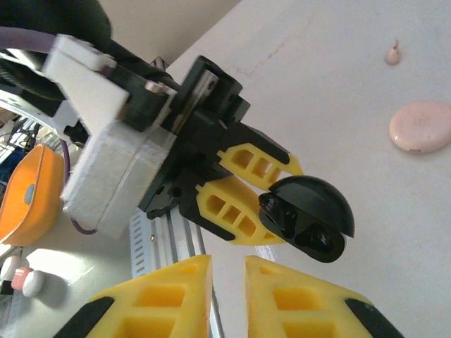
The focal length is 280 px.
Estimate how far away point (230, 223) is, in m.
0.16
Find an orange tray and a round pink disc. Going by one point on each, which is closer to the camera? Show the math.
Orange tray: at (30, 209), depth ≈ 56.3 cm
Round pink disc: at (420, 127), depth ≈ 23.9 cm
Depths: 23.9 < 56.3
Answer: round pink disc
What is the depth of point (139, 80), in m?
0.10
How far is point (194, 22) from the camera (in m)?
0.61
